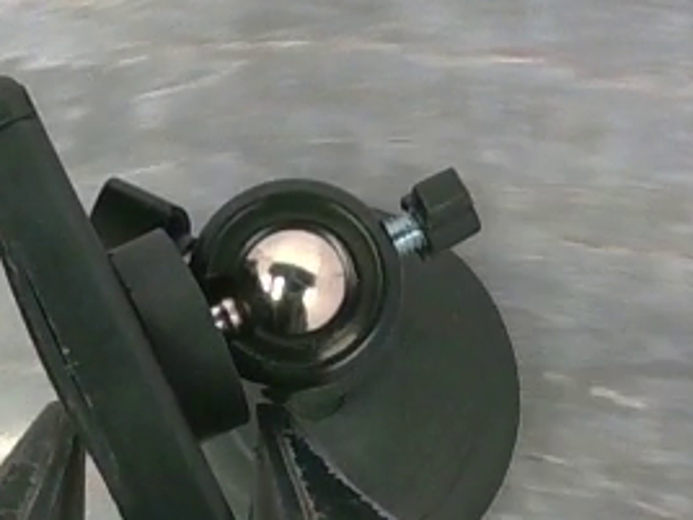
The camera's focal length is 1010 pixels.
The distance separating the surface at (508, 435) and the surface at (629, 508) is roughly four centimetres.
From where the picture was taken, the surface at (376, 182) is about thirty-one centimetres away.
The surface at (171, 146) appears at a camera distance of thirty-one centimetres.
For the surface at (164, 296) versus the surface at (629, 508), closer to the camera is the surface at (164, 296).
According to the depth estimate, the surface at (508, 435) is twenty-eight centimetres from the camera.
